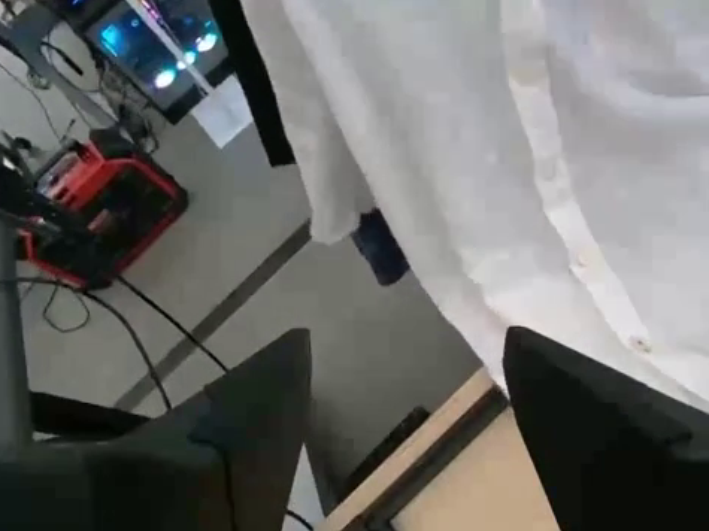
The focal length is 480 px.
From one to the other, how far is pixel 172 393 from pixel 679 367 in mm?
1452

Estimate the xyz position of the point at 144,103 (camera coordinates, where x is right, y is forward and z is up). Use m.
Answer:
(-0.900, 2.091, 0.693)

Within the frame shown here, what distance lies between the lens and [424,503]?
453 mm

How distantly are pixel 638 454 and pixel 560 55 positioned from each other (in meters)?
0.37

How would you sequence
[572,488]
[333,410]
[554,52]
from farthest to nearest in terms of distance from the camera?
[333,410]
[554,52]
[572,488]

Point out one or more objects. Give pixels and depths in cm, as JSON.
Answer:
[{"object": "red box", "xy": [99, 221], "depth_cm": 163.2}]

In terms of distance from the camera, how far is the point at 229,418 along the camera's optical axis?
6.4 centimetres

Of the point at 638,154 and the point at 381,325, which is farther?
the point at 381,325

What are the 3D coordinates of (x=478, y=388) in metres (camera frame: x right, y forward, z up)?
(0.122, 0.471, -0.121)

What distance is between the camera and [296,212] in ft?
5.46

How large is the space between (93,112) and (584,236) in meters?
2.28

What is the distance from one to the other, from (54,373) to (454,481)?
1777mm

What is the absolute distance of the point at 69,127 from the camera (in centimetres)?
225.3

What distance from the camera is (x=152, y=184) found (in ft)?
5.48

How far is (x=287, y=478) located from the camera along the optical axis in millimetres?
86

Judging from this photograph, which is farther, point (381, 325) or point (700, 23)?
point (381, 325)

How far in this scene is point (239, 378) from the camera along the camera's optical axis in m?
0.08

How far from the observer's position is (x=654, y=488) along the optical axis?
59 millimetres
